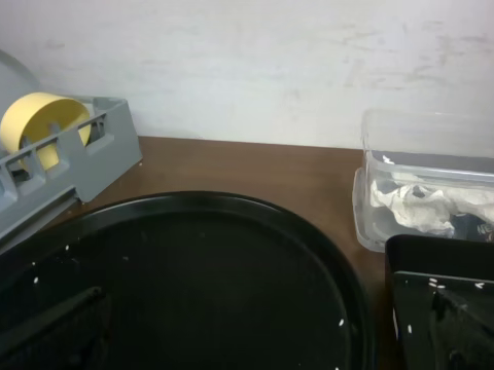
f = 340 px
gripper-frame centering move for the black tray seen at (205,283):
left 0.061 m, down 0.148 m
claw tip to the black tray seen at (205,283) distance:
0.240 m
